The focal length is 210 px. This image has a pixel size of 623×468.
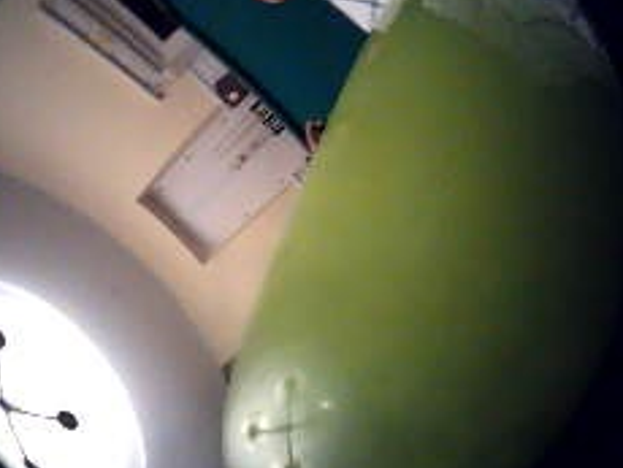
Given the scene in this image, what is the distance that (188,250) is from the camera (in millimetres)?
2876

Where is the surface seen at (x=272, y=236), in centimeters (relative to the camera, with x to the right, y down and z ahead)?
(-52.4, 4.2, 281.6)

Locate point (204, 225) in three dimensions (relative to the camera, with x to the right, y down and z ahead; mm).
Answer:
(-1642, -94, 2983)

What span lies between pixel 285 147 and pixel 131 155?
2134mm

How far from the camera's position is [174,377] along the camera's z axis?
2.17 meters

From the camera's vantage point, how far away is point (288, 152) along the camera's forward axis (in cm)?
264.8

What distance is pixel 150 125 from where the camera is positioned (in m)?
1.86

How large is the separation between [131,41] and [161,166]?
165.1 cm

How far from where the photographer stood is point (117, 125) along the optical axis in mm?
1619

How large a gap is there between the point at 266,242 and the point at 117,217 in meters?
2.46

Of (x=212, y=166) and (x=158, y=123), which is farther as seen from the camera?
(x=212, y=166)

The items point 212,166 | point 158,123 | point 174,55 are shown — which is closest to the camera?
point 174,55

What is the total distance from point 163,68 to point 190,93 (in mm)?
483

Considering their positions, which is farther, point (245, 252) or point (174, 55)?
point (245, 252)

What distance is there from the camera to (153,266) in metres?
2.98

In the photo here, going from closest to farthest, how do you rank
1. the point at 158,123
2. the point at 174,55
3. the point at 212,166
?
1. the point at 174,55
2. the point at 158,123
3. the point at 212,166

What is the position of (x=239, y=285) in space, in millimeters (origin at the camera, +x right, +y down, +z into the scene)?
(-1011, 769, 2908)

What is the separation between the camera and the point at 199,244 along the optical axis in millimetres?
3113

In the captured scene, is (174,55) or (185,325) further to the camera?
(185,325)

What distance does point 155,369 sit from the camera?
201.6cm

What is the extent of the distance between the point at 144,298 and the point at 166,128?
255.4 cm

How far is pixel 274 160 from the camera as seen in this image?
2.68 m

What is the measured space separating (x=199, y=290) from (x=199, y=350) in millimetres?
977
